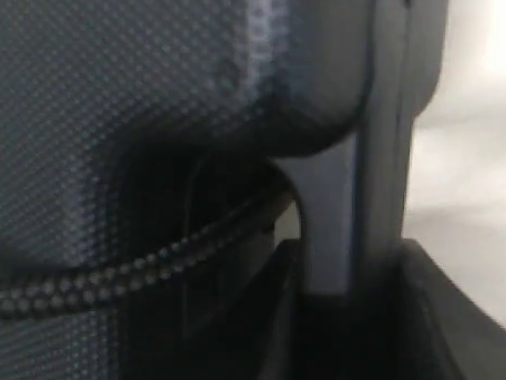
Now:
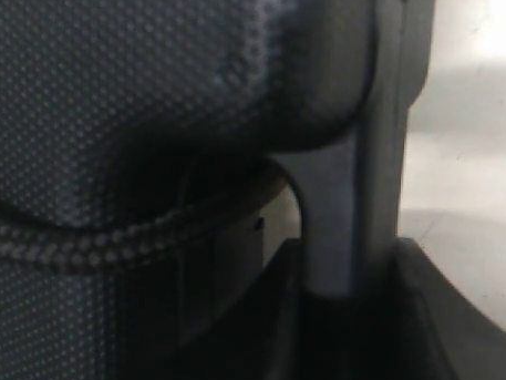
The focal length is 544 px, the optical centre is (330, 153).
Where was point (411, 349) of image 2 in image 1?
on the gripper
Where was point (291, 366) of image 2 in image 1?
on the gripper
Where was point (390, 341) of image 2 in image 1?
on the gripper
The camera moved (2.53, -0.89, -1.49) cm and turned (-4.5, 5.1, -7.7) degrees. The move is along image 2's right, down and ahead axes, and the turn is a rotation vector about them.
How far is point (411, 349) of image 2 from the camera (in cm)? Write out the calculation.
Match in image 1: it moves with the camera, so can't triangulate
Depth ~ 7.3 cm
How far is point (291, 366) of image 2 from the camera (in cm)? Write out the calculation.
Match in image 1: it moves with the camera, so can't triangulate
Depth ~ 6.8 cm
